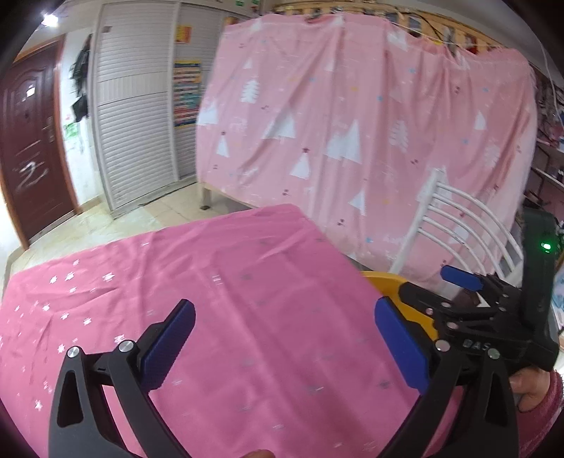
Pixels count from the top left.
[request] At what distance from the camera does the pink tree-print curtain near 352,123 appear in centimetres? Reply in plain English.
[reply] Depth: 90.6 cm.
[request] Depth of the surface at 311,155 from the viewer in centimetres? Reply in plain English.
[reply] Depth: 106.8 cm.
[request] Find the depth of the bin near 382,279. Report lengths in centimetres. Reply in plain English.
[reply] It's about 41.5 cm away.
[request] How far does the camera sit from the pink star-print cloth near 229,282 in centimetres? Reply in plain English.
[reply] About 22.5 cm from the camera.
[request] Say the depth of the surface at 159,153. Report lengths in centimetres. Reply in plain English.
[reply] I'd estimate 165.5 cm.
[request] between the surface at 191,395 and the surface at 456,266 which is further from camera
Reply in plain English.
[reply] The surface at 456,266, it's more distant.
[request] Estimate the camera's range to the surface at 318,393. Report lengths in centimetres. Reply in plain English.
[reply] It's 13.9 cm away.
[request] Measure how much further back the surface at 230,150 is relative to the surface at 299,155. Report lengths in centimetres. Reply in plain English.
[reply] Looks like 19.3 cm.
